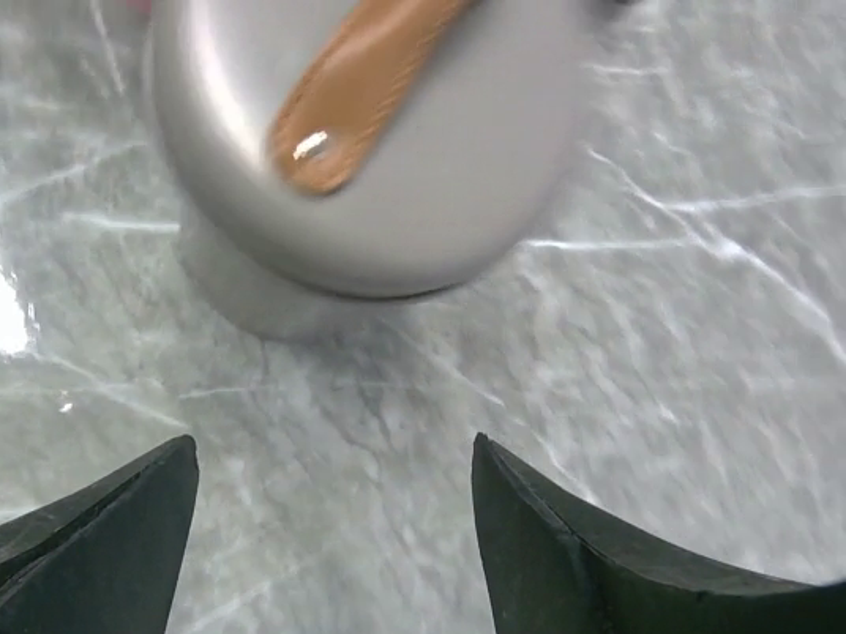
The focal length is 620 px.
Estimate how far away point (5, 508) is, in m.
0.263
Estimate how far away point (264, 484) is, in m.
0.288
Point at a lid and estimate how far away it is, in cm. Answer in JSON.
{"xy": [472, 156], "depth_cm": 13.8}
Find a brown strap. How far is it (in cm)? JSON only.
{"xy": [332, 119], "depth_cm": 12.8}
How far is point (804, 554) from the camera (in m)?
0.361
